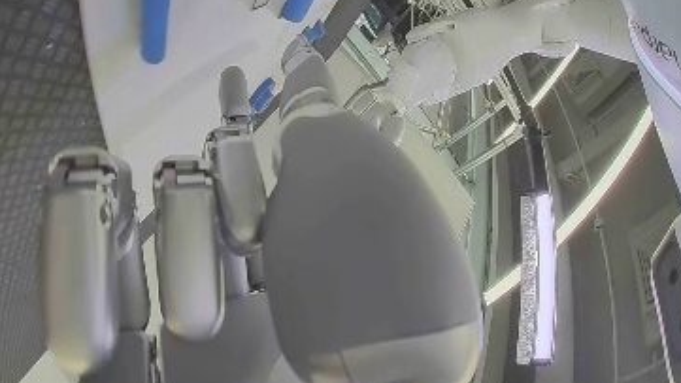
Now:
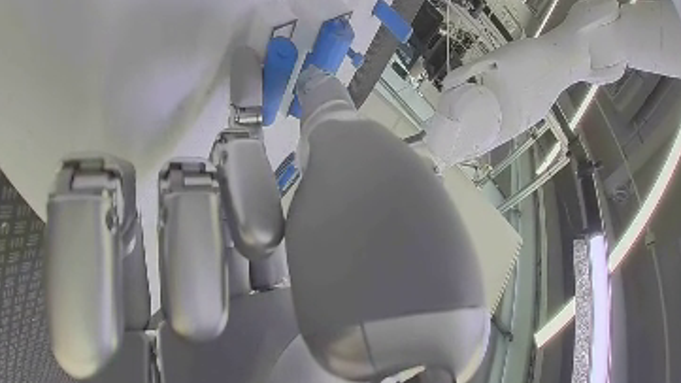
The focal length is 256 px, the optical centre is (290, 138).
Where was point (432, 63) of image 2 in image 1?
[399, 30]
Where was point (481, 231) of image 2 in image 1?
[438, 190]
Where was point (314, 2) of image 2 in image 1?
out of view
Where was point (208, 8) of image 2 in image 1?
out of view
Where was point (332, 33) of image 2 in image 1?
out of view
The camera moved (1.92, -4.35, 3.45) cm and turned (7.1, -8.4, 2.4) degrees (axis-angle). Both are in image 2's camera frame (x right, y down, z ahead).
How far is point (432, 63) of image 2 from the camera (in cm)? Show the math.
Match in image 1: (399, 30)
Lens distortion: too large to triangulate
Depth ≈ 170.6 cm
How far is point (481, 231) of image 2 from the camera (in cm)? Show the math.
Match in image 1: (438, 190)
Lens distortion: too large to triangulate
Depth ≈ 109.3 cm
